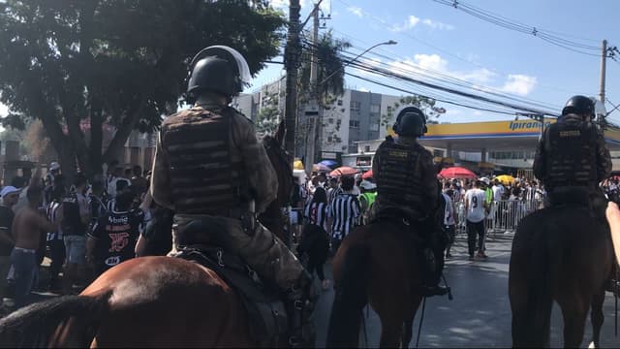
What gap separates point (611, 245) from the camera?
15.6 feet

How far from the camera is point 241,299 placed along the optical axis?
9.28ft

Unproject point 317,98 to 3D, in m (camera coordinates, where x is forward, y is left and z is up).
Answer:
(21.44, -0.30, 3.09)

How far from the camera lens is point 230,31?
13680mm

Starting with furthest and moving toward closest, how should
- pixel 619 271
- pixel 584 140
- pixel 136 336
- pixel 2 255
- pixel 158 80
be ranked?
pixel 158 80
pixel 2 255
pixel 619 271
pixel 584 140
pixel 136 336

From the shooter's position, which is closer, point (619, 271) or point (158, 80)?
point (619, 271)

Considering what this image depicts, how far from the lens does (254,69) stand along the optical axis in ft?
49.5

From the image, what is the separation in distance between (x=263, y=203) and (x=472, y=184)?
15.7 m

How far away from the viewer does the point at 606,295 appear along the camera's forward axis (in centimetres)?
931

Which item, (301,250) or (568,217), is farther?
(301,250)

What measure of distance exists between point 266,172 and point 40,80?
37.8 ft

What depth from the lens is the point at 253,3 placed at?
15.3 metres

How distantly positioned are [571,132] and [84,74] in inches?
434

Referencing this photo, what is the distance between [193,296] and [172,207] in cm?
98

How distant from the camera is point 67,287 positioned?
7.79 meters

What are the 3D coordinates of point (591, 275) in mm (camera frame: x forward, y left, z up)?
(4359, -2325, -836)

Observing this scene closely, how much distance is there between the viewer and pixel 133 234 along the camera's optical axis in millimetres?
6797

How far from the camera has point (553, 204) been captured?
489 centimetres

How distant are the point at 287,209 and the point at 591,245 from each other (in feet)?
8.43

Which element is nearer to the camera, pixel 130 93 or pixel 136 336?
pixel 136 336

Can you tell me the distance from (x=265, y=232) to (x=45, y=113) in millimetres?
12218

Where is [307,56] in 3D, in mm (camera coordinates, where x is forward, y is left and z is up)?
(21422, 98, 4778)

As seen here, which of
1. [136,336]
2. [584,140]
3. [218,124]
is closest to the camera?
[136,336]
